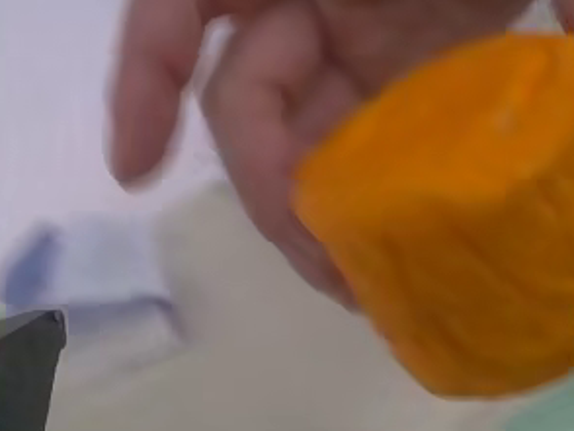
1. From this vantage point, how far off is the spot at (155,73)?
0.168 m
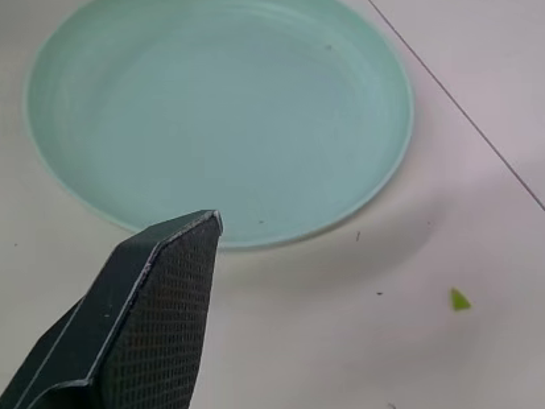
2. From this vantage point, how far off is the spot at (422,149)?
0.302 m
